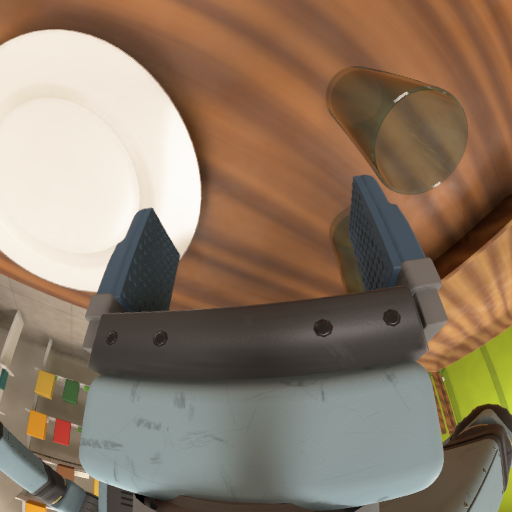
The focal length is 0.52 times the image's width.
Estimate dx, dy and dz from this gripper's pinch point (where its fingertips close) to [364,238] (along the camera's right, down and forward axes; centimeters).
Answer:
(4.6, 1.1, -2.5)

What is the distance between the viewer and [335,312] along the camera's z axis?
6.3 cm

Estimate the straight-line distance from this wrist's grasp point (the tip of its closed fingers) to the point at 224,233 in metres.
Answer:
0.13

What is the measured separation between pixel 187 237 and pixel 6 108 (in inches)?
8.09

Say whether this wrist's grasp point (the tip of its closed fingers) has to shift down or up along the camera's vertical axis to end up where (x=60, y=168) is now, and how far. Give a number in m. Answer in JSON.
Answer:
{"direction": "up", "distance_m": 0.057}

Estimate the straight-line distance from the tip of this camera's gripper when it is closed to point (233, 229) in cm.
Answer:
12.5

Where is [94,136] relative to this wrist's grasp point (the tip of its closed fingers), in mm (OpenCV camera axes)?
(-124, -74, 34)

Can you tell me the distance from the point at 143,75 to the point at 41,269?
10.12 inches

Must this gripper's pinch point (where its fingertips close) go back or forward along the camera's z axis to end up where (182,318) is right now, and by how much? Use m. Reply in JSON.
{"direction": "back", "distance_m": 0.060}

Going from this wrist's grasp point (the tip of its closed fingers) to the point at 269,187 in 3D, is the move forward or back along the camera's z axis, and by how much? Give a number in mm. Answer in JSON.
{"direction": "forward", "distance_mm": 91}

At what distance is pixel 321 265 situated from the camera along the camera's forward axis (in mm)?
301

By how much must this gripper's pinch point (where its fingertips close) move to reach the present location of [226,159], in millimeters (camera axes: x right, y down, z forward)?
(-23, -58, 69)

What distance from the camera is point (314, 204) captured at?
0.24m

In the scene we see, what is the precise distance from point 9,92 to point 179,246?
208mm

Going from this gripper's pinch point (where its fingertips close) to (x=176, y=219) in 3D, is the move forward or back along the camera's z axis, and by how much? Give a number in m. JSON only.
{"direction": "forward", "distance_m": 0.088}

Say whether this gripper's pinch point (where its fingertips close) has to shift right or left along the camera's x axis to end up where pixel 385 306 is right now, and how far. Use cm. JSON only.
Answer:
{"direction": "right", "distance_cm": 3.3}

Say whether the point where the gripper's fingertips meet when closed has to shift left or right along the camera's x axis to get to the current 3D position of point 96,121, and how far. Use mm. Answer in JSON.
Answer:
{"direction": "left", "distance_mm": 118}

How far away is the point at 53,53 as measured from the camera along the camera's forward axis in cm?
10.2

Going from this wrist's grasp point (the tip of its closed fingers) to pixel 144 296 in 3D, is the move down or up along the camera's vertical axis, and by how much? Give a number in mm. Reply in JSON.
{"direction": "down", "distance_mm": 36}

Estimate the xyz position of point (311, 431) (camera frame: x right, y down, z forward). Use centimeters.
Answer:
(1.1, 3.6, 4.6)
